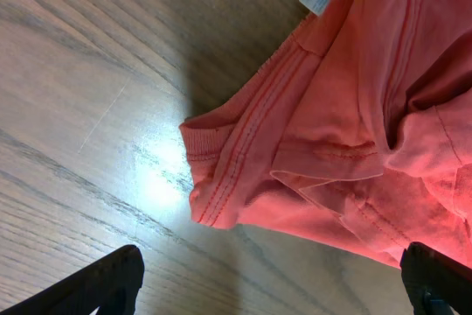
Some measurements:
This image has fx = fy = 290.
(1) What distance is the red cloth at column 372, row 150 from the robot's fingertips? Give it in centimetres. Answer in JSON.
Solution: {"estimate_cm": 8.3}
